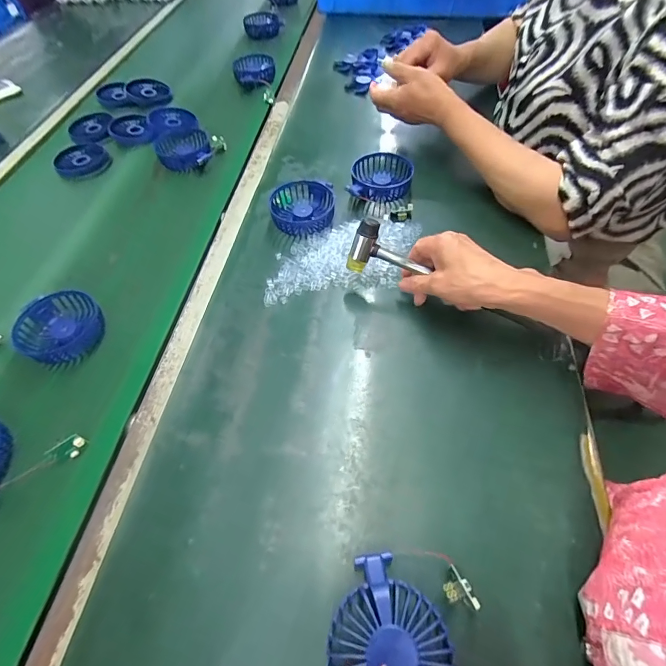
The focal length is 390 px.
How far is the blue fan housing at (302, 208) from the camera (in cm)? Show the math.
Endpoints: (269, 208), (334, 208)
Real span: about 9.1 cm
Span in the image = 334 - 269 = 65 px
Depth = focal length * real span / span in the image = 390 * 9.1 / 65 = 54.6 cm
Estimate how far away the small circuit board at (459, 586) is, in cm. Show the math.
Endpoints: (451, 562), (475, 611)
Real span: about 4.0 cm
Span in the image = sqrt((475 - 451)^2 + (611 - 562)^2) = 55 px
Depth = focal length * real span / span in the image = 390 * 4.0 / 55 = 28.4 cm
